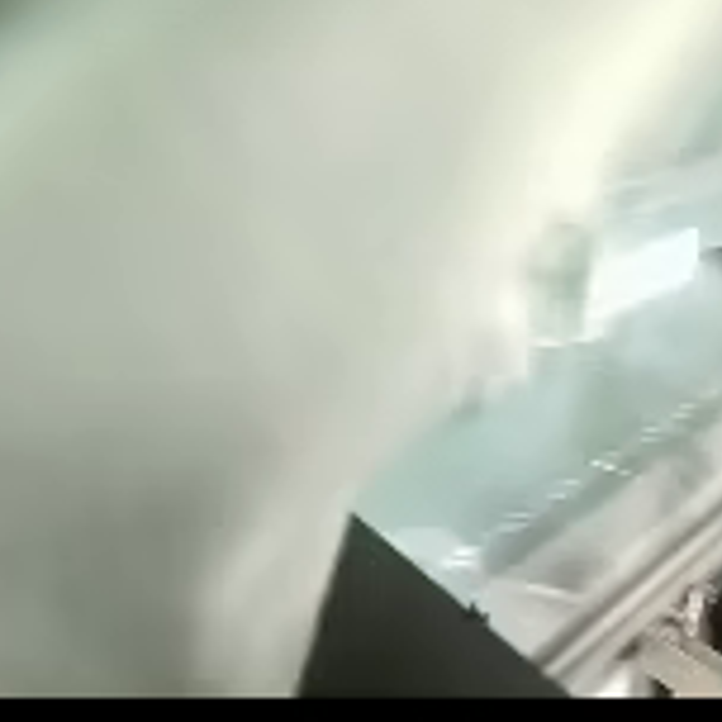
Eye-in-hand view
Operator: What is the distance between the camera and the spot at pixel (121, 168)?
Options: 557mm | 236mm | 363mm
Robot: 236mm
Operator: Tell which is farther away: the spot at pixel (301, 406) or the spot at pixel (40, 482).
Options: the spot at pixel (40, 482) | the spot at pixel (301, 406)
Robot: the spot at pixel (301, 406)
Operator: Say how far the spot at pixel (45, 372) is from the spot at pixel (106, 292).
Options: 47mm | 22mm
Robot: 22mm
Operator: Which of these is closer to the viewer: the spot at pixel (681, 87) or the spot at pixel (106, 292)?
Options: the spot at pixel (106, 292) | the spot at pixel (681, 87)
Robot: the spot at pixel (106, 292)
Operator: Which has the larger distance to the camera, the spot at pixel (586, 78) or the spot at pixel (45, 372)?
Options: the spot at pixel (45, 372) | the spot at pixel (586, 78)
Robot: the spot at pixel (586, 78)
